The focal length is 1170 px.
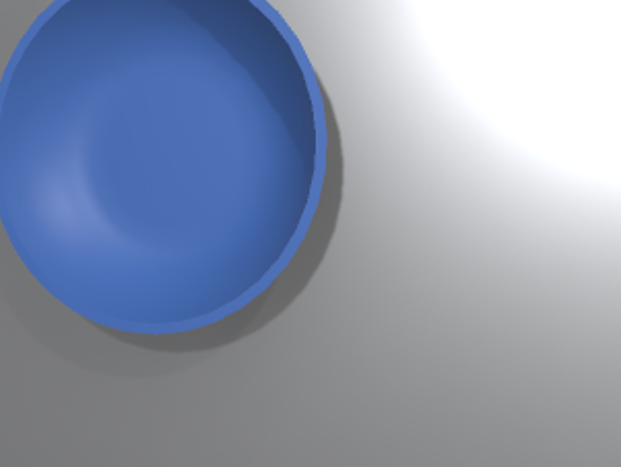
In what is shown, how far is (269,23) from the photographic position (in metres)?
0.312

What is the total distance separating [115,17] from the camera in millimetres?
334

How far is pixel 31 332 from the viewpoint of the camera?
0.356m

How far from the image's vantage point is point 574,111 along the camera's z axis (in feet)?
1.011

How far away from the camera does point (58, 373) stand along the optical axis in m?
0.354

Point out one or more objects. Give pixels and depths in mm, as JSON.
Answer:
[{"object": "bowl", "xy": [158, 146], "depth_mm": 339}]

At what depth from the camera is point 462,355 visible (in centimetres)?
31.7
